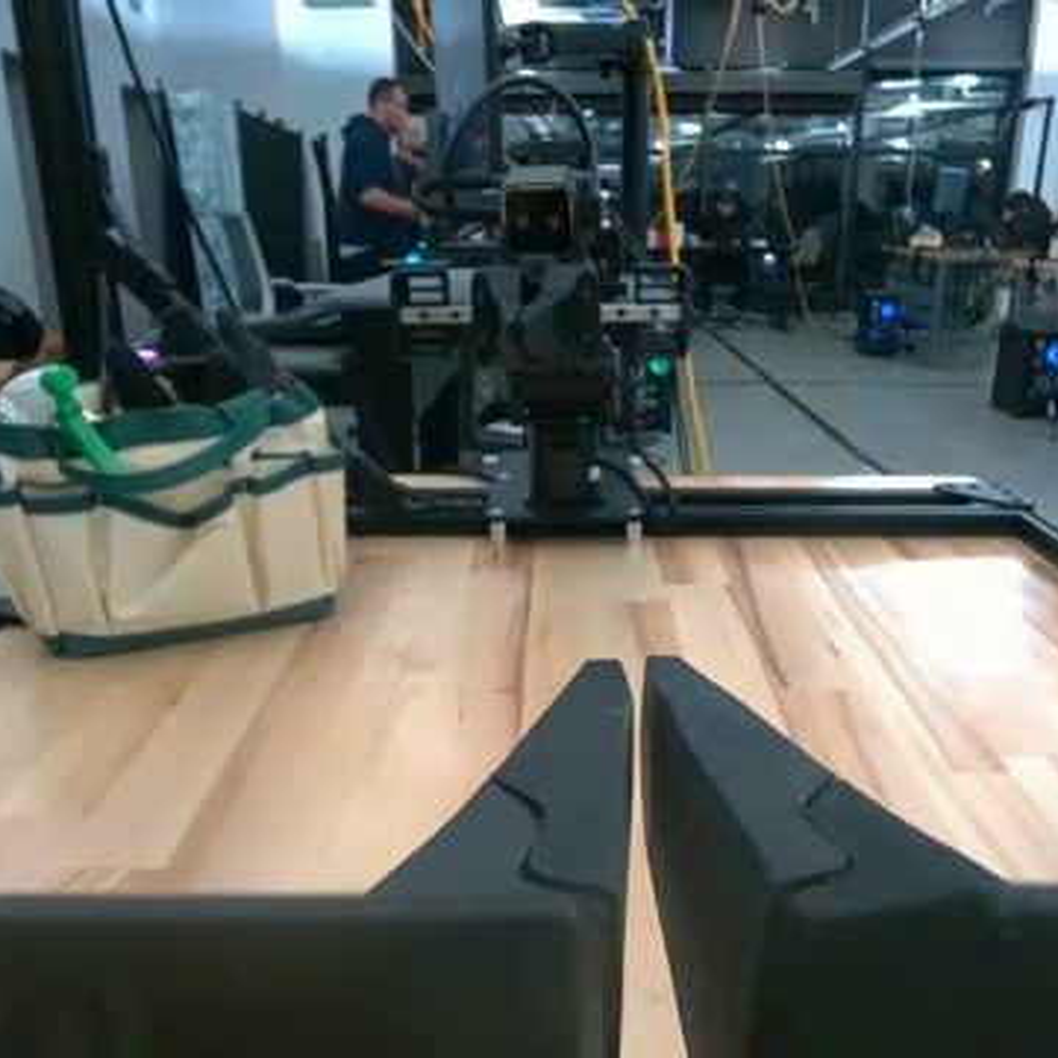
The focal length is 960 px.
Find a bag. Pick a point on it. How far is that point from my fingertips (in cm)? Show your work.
Where the fingertips would meet: at (635, 698), depth ≈ 10.9 cm
Bag: at (163, 553), depth ≈ 53.3 cm
Forward = object depth - fingertip depth = 53.3 - 10.9 = 42.4 cm
Right of the fingertips ≈ -22.4 cm
Down from the fingertips ≈ -0.8 cm
Total distance = √(forward² + right² + down²) = √(42.4² + (-22.4)² + (-0.8)²) = 48.0 cm
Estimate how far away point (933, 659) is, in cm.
55.0
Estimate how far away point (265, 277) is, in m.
4.343
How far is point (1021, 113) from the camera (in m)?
5.388
